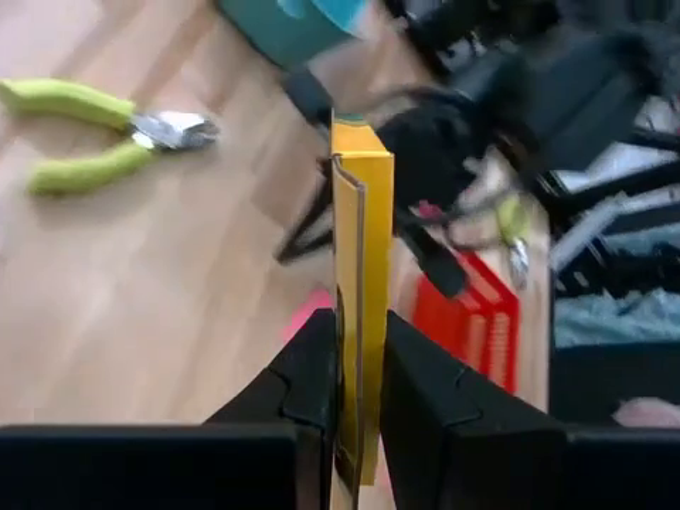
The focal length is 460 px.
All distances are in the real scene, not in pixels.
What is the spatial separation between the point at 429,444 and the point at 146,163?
0.907 feet

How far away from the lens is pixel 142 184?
0.941 feet

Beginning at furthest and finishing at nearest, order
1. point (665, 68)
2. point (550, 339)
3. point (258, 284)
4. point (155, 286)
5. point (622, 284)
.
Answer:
point (622, 284) > point (550, 339) > point (258, 284) > point (155, 286) > point (665, 68)

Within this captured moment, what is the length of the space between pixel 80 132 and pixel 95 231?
0.062m

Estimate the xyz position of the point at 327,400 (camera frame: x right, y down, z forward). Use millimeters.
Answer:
(-2, 21, 66)

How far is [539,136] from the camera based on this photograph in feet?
0.770

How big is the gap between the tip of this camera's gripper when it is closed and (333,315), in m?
0.009

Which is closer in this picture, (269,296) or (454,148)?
(454,148)

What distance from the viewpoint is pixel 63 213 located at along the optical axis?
0.248 meters

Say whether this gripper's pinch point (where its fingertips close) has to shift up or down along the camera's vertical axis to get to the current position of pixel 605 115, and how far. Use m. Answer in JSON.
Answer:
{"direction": "up", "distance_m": 0.089}

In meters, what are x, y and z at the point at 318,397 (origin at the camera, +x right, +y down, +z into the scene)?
(-0.003, 0.021, 0.066)

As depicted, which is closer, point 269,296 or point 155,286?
point 155,286

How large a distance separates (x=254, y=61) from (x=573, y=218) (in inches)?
26.63

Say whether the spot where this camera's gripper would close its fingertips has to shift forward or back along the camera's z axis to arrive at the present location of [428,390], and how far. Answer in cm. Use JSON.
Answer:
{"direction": "back", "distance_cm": 4.1}

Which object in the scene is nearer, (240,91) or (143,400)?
(143,400)

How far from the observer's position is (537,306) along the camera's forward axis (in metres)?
0.722

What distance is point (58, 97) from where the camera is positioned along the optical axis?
246 mm

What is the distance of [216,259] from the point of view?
12.43 inches

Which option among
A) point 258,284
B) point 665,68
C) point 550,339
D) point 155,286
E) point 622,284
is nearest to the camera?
point 665,68

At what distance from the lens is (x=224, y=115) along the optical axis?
34.8cm

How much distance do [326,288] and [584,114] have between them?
226mm

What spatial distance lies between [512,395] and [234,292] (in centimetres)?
27.3

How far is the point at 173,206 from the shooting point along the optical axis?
30.0 centimetres

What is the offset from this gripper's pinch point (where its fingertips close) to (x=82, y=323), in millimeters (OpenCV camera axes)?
(-145, 18, 132)

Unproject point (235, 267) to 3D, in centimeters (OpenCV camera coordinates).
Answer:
(-7.6, 0.9, 32.6)

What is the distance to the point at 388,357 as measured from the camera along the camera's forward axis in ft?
0.277

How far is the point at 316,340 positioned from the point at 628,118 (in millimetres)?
227
